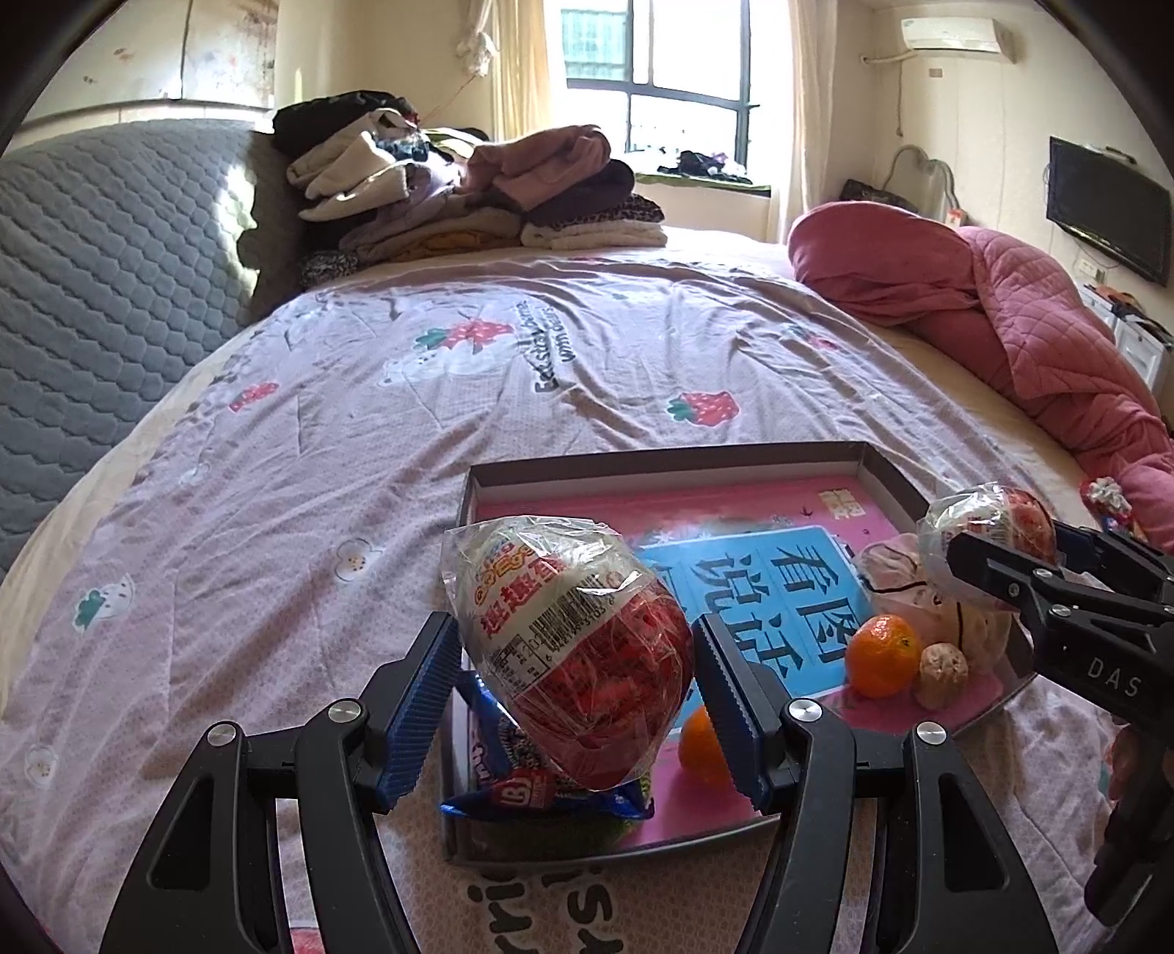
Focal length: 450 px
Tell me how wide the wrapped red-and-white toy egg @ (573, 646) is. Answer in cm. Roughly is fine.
5
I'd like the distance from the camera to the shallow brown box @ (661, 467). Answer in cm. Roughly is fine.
30
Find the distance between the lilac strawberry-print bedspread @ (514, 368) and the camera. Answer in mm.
435
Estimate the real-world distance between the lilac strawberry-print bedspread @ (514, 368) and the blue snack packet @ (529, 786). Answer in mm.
389
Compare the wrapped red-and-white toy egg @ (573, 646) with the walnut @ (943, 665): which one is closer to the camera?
wrapped red-and-white toy egg
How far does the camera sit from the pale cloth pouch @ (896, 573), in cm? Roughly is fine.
21
